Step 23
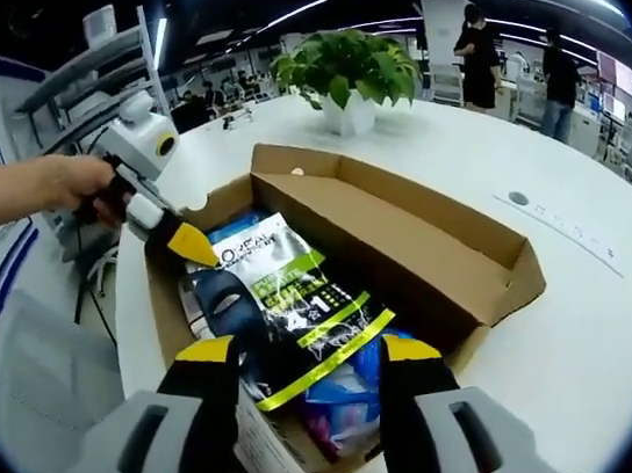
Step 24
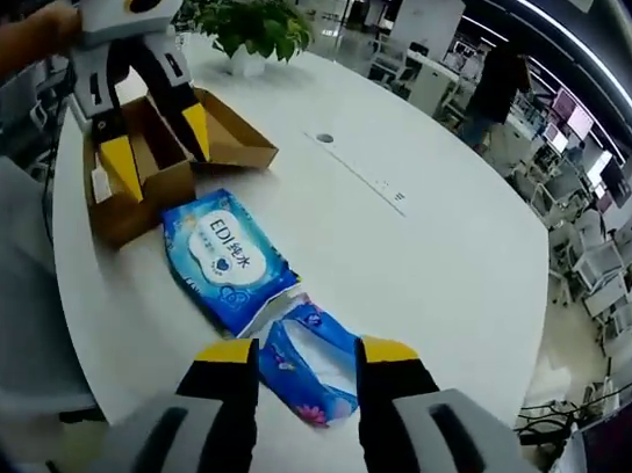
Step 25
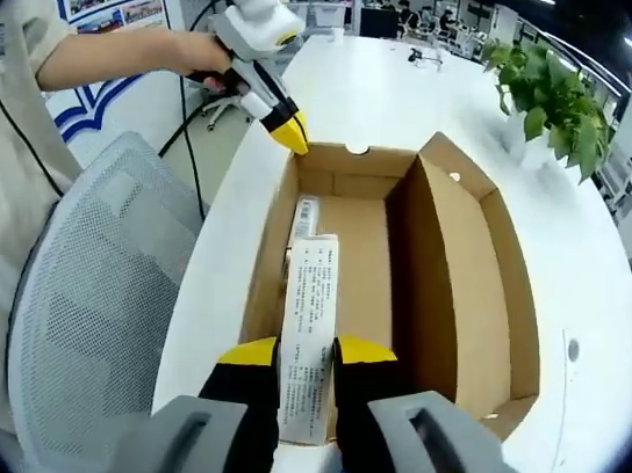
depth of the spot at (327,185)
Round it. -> Approximately 32 cm.
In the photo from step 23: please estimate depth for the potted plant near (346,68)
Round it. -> Approximately 45 cm.
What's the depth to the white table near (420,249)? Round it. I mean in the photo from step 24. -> It's about 40 cm away.
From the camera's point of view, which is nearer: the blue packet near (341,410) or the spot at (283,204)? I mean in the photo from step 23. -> Pretty sure it's the blue packet near (341,410).
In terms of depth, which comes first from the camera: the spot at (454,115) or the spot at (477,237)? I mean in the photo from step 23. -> The nearer one is the spot at (477,237).
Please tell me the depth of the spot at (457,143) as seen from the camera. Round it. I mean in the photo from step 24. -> The spot at (457,143) sits about 75 cm away.
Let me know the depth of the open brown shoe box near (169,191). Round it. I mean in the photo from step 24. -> 28 cm.
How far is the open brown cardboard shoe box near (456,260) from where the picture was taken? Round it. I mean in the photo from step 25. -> 20 cm, roughly.
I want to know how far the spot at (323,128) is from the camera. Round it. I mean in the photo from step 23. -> Roughly 70 cm.
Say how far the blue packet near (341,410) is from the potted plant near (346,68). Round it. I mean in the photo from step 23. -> Looks like 59 cm.
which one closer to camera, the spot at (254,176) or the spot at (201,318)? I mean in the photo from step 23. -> The spot at (201,318) sits closer.
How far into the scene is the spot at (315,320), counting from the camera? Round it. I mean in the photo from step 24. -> That's 24 cm.
